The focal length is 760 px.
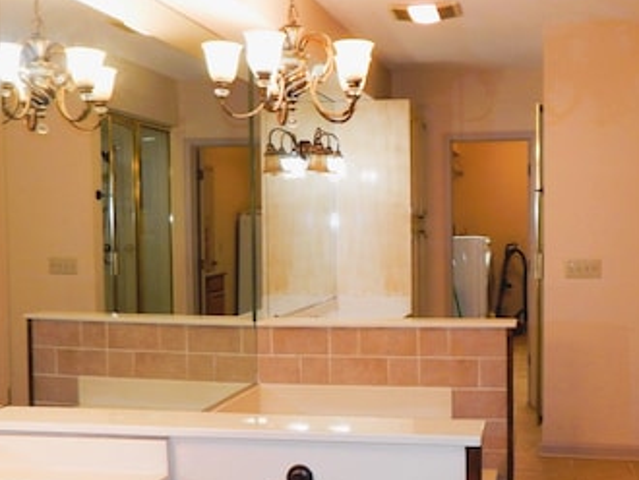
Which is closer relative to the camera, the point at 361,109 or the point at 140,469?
the point at 140,469

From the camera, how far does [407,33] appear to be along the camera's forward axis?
4.60 m

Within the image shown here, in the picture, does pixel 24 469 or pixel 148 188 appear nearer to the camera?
pixel 24 469

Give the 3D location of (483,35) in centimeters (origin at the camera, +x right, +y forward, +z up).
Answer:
(100, 462, 124)

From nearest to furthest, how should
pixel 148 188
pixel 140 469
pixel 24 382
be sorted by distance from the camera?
pixel 140 469 < pixel 24 382 < pixel 148 188

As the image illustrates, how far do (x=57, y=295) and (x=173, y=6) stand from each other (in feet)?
3.86

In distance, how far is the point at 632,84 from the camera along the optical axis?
169 inches

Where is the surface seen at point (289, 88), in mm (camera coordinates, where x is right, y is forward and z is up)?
(-102, 2814, 546)

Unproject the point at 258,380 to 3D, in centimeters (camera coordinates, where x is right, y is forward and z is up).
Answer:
(-27, 350, -64)

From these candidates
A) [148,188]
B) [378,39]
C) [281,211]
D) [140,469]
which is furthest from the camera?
[378,39]

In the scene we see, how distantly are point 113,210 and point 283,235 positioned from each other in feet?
4.35

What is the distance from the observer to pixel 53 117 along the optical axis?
255cm

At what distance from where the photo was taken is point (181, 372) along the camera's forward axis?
310cm

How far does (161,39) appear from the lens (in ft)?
10.0

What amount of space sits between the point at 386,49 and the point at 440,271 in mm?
1718

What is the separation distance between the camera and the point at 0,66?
231 cm

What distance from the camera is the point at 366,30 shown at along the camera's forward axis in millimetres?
4534

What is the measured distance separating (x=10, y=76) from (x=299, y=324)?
1.62m

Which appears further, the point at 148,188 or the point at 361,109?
the point at 361,109

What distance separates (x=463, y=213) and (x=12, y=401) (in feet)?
25.9

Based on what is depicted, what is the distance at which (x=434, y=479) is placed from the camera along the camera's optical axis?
5.84 ft

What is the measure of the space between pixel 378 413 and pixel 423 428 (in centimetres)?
160

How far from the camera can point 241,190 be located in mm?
3546
